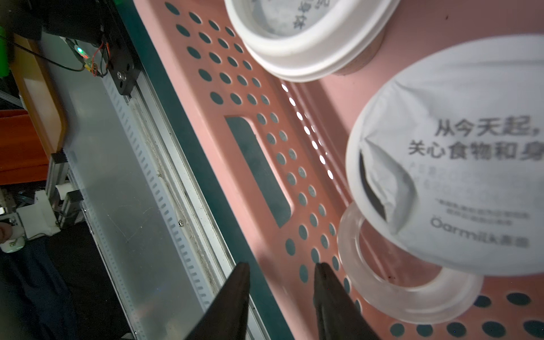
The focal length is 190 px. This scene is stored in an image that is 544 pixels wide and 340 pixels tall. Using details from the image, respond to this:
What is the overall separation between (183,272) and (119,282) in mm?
314

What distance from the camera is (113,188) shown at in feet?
1.282

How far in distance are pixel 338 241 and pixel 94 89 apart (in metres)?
0.489

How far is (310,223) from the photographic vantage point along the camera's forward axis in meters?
0.127

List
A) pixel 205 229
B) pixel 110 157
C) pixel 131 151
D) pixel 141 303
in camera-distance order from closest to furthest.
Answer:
pixel 205 229 → pixel 131 151 → pixel 110 157 → pixel 141 303

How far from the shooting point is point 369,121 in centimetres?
7.6

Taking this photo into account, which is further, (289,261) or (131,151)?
(131,151)

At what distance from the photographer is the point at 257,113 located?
134 mm

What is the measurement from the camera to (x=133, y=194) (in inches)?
13.68

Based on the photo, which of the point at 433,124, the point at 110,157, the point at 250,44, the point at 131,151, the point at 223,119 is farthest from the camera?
the point at 110,157

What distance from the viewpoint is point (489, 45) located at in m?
0.056

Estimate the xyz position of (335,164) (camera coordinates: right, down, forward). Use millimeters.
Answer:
(46, -1, 152)

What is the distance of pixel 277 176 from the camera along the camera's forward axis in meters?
0.125

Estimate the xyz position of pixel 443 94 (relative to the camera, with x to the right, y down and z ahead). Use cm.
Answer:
(5.3, -2.1, 6.1)

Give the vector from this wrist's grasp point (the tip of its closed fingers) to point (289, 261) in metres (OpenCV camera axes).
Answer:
(0.006, -0.004, 0.005)

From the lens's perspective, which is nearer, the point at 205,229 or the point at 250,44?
the point at 250,44

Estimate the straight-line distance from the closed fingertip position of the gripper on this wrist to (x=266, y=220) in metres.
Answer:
0.026

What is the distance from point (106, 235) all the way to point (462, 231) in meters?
0.642

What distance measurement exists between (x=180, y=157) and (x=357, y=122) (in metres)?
0.240

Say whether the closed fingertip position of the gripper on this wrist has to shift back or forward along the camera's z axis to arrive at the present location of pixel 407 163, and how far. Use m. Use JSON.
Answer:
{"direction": "back", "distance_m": 0.028}

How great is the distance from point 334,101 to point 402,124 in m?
0.083

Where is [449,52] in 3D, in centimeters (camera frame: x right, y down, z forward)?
(5.6, -3.5, 6.2)

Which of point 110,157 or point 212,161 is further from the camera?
point 110,157

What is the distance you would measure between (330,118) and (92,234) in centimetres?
70.6

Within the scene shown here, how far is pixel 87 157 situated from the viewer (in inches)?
17.34

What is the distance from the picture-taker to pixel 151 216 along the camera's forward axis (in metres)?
0.326

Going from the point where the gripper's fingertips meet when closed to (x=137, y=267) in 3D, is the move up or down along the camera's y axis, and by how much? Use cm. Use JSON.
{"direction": "down", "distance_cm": 14.2}
